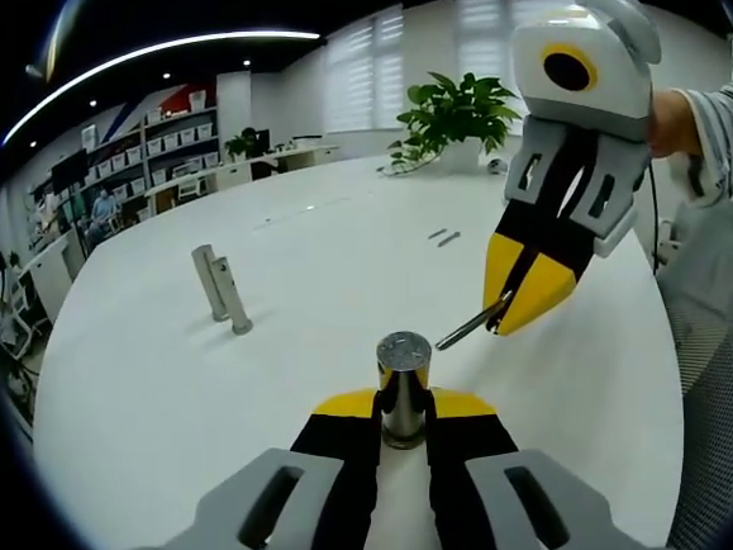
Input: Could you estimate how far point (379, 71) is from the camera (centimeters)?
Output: Approximately 266.4 centimeters.
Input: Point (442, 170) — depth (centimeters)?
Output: Approximately 84.1 centimeters.
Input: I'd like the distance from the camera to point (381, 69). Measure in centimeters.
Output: Approximately 261.6 centimeters.
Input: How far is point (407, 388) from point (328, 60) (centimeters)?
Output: Approximately 459.7 centimeters.
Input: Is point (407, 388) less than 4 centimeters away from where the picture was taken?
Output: No.
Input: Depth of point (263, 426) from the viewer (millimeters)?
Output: Approximately 129 millimeters.
